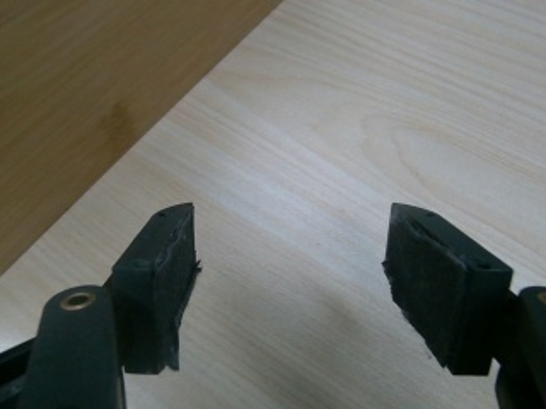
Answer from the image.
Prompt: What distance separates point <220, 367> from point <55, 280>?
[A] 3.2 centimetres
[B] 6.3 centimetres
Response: [B]

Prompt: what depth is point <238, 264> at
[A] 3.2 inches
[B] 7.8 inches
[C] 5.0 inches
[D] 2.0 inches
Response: [C]

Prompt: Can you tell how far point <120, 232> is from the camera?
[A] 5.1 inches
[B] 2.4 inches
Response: [A]

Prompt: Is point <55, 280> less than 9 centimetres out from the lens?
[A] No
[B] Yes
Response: [A]

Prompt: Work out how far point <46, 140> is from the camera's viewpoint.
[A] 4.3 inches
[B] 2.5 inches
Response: [A]

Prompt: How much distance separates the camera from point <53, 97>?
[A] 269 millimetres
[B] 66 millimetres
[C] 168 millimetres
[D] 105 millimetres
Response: [D]

